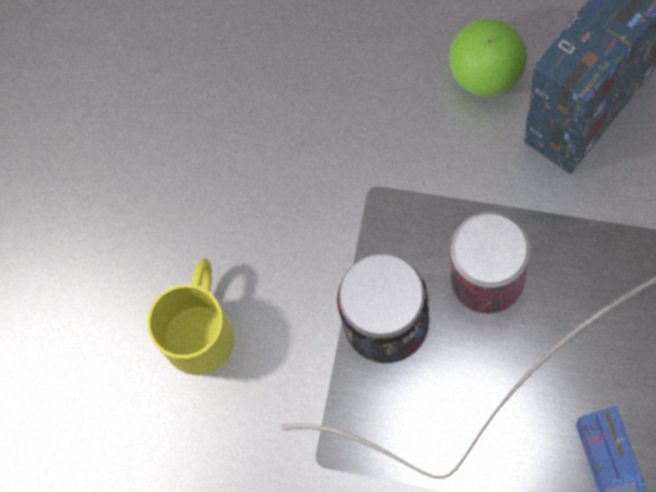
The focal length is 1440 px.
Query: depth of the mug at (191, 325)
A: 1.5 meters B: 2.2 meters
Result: A
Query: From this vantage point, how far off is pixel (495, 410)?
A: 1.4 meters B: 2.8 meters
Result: A
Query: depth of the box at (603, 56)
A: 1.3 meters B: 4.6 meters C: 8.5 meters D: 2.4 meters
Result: A
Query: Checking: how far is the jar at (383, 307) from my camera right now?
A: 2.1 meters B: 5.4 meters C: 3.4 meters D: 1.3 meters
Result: D
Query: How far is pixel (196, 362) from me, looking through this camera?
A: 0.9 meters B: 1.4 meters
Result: B
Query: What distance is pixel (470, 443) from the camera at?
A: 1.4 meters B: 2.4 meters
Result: A
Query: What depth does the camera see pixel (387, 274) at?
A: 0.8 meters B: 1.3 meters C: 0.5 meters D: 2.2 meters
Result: B
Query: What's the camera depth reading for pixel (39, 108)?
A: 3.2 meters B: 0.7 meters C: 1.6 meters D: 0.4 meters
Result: C
